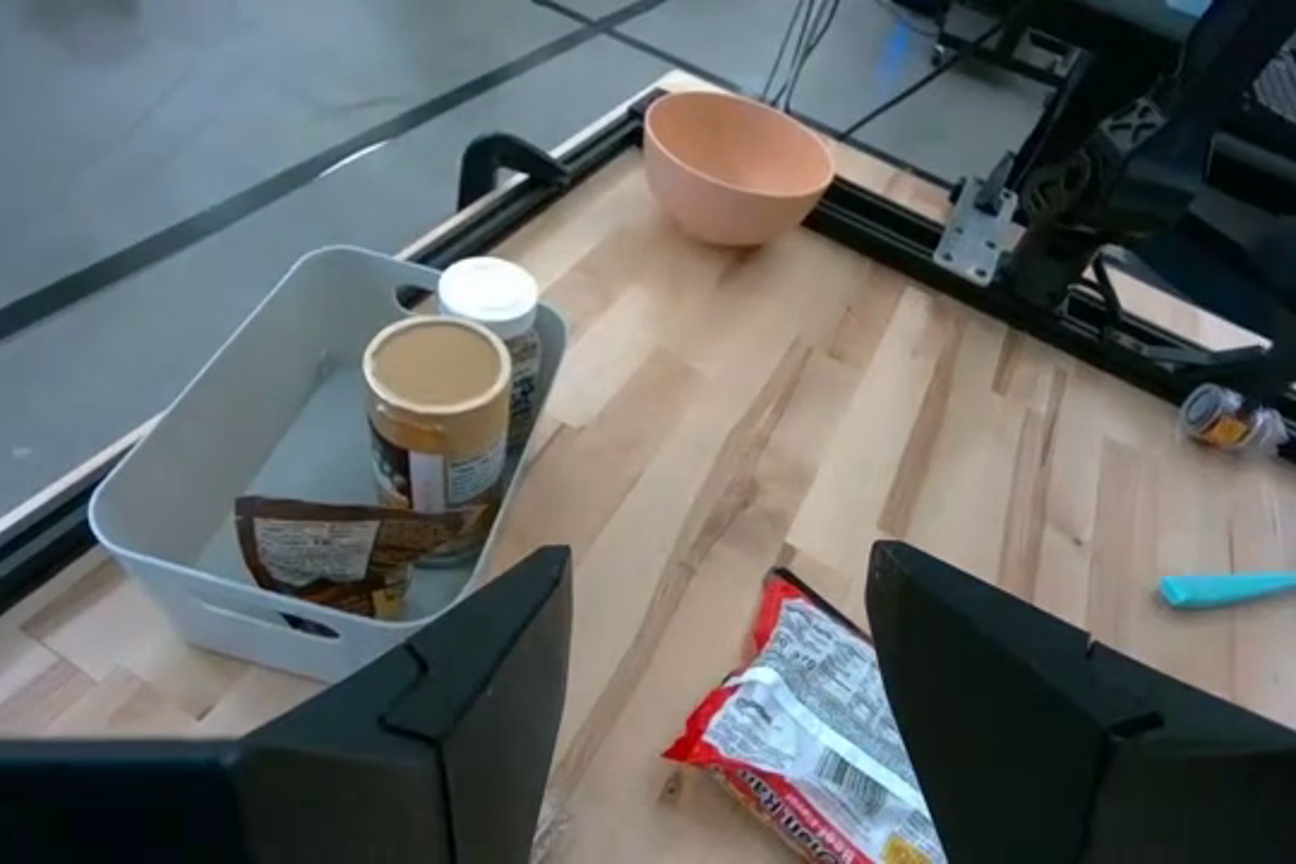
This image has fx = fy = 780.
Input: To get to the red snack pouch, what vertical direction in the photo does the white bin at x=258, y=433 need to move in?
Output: Down.
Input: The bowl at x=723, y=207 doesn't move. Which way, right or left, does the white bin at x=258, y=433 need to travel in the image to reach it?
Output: Right.
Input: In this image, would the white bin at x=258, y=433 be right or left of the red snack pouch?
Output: Left.
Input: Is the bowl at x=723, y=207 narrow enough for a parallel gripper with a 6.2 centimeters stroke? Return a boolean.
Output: False
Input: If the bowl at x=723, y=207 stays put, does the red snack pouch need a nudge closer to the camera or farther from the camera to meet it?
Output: Farther.
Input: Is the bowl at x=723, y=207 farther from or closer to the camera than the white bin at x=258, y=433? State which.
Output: Farther.
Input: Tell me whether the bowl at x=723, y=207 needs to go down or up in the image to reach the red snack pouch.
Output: Down.
